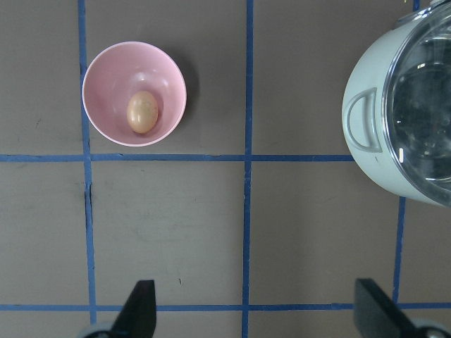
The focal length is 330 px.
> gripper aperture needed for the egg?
0.042 meters.
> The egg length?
0.060 meters.
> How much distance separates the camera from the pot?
0.374 meters.
